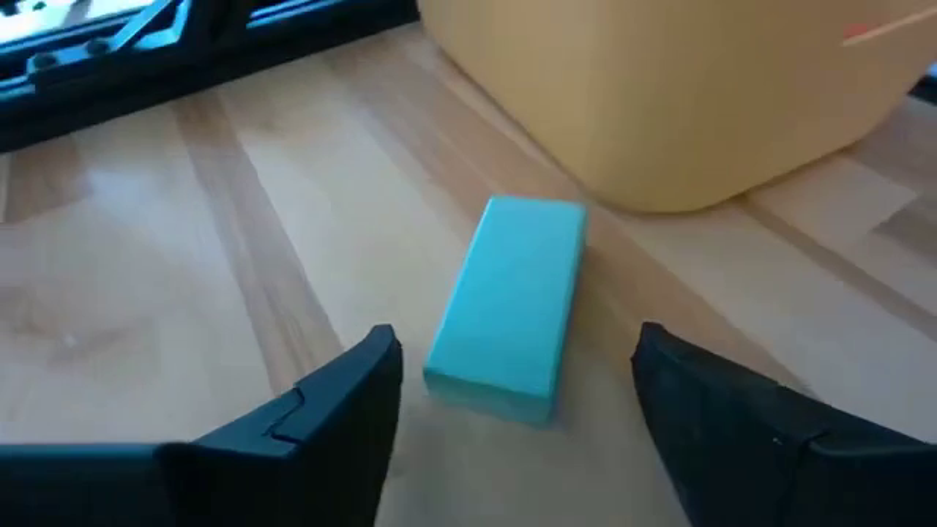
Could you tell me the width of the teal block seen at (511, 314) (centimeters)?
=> 2.8 cm
